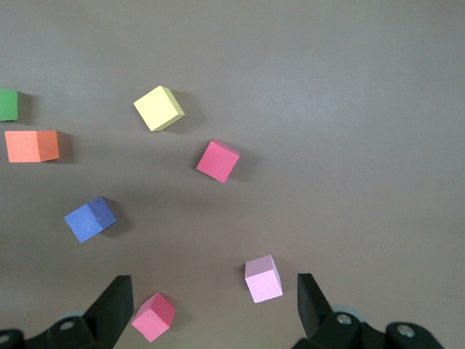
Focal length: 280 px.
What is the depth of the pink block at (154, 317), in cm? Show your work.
Actual size ≈ 7.7 cm
Edge pixels: (142, 305), (167, 330)
Size in the image = √((167 − 142)² + (330 − 305)²) = 35 px
Depth = focal length × actual size ÷ size in the image = 280 × 7.7 ÷ 35 = 61.6 cm
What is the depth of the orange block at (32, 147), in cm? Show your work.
Actual size ≈ 5.8 cm
Edge pixels: (32, 131), (32, 161)
Size in the image = 161 − 131 = 30 px
Depth = focal length × actual size ÷ size in the image = 280 × 5.8 ÷ 30 = 54.1 cm
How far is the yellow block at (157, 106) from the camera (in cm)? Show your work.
Actual size ≈ 6.5 cm
Edge pixels: (149, 93), (169, 124)
Size in the image = √((169 − 149)² + (124 − 93)²) = 37 px
Depth = focal length × actual size ÷ size in the image = 280 × 6.5 ÷ 37 = 49.2 cm
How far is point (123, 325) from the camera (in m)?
0.135
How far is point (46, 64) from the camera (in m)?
0.558
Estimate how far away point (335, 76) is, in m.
0.534
